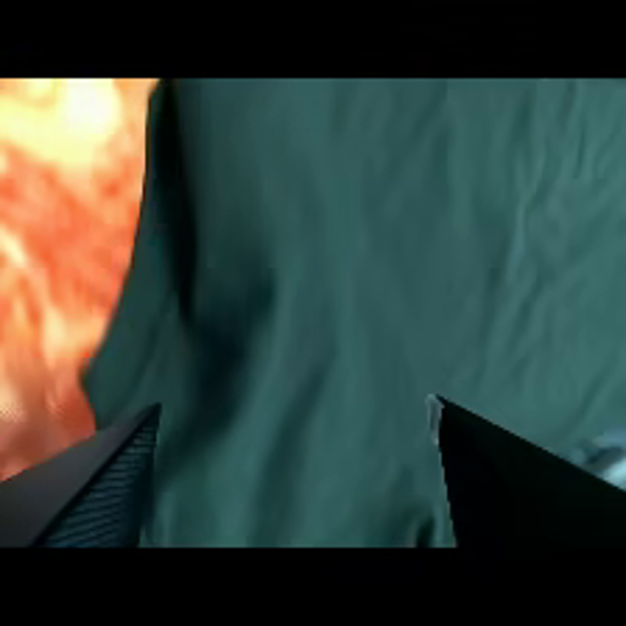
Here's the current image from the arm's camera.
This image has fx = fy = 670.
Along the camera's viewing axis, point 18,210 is 24.6 centimeters out.
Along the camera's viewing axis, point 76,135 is 25.2 centimeters out.
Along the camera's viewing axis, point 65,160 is 25.1 centimeters out.
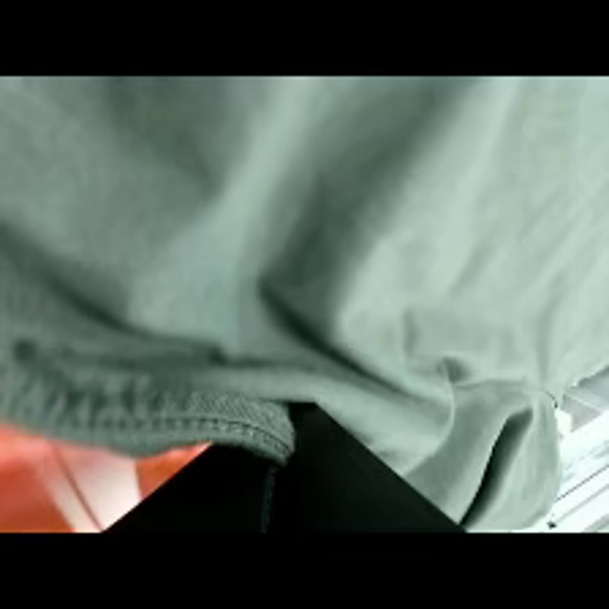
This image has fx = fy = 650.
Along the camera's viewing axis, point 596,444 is 42.4 centimeters out.
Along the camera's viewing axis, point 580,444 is 40.8 centimeters out.
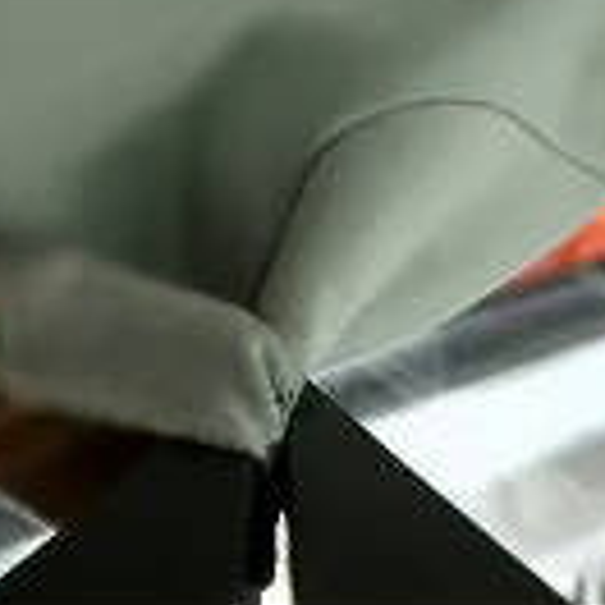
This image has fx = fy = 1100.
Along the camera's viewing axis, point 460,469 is 47.2 centimeters out.
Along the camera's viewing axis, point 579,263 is 48.0 centimeters out.
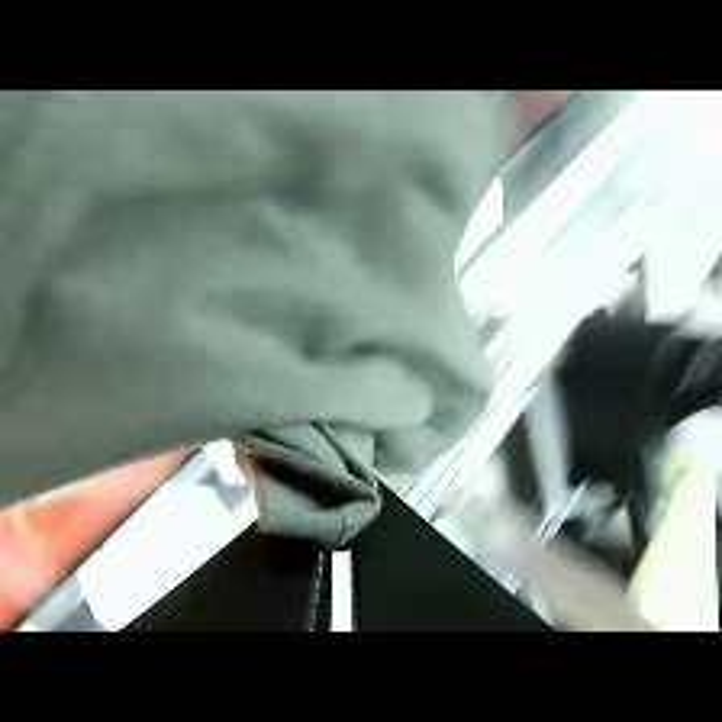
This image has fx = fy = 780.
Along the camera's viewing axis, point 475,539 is 45.9 centimeters out.
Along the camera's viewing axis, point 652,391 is 57.3 centimeters out.
